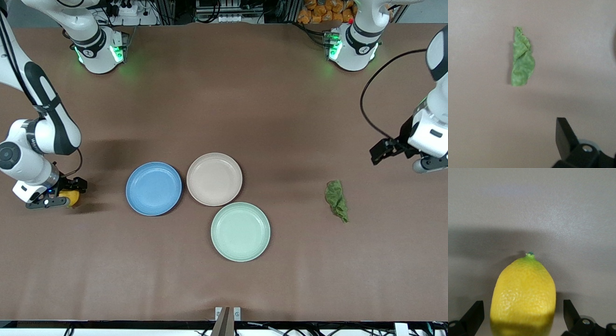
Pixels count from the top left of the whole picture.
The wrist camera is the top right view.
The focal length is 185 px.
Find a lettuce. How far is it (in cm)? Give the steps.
Pixel: (522, 58)
Edges: (522, 85), (524, 35)
Size in the image = sqrt((524 - 522)**2 + (85 - 35)**2) = 50 px
Real size ~ 12.7 cm
Distance from the camera = focal length * real size / size in the image = 185 * 12.7 / 50 = 47.0 cm
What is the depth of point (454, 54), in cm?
48.0
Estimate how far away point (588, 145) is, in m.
0.107
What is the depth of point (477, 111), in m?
0.495
